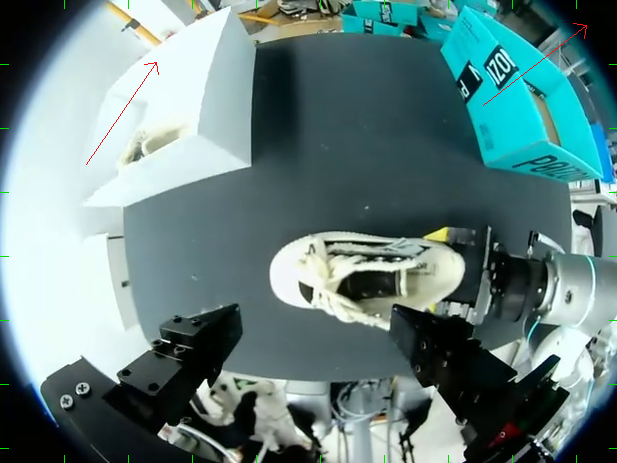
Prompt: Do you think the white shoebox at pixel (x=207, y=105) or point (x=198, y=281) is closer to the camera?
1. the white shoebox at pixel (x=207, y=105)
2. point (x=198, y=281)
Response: 1

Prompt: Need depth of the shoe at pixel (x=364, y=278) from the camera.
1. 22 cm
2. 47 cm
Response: 1

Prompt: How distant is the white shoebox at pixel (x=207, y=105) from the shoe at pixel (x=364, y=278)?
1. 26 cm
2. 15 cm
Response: 1

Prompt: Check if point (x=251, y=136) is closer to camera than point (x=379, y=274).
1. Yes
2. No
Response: 2

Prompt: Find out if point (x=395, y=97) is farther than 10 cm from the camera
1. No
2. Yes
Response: 2

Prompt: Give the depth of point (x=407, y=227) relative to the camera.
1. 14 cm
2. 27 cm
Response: 2

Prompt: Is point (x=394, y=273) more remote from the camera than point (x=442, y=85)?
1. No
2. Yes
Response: 1

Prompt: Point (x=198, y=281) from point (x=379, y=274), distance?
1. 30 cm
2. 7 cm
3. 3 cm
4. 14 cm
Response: 1

